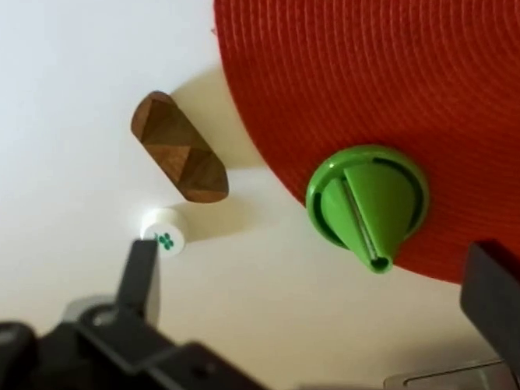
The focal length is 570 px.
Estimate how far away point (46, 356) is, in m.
0.11
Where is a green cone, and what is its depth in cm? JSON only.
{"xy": [367, 191], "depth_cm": 30.6}
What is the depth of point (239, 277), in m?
0.39
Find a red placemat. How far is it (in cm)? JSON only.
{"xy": [481, 41], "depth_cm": 29.4}
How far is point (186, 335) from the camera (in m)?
0.43
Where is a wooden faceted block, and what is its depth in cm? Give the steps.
Position in the image: (163, 128)
Edges: (141, 102), (219, 200)
Size in pixels = √((219 - 141)² + (200 - 102)²) = 125 px
Physical size ≈ 7.3 cm
Distance = focal length · physical size / size in pixels = 570 · 7.3 / 125 = 33.3 cm
